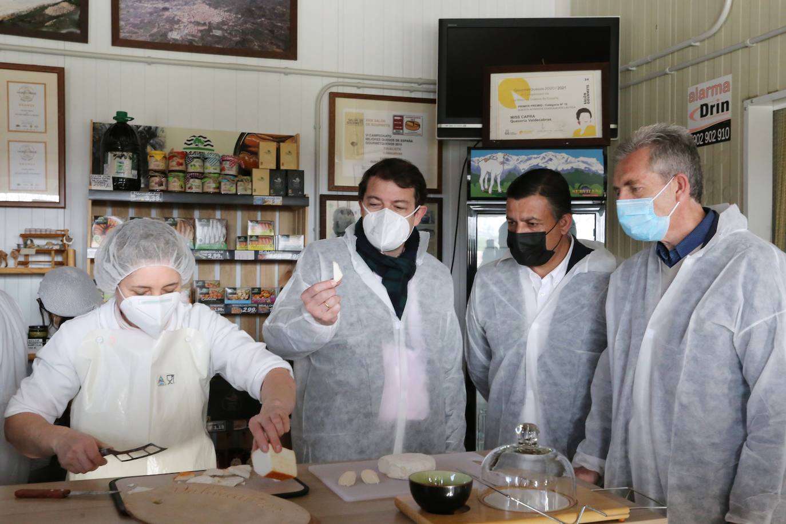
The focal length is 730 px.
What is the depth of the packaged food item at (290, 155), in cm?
422.7
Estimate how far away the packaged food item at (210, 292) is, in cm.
424.2
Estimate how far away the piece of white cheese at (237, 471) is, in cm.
167.5
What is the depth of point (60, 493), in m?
1.502
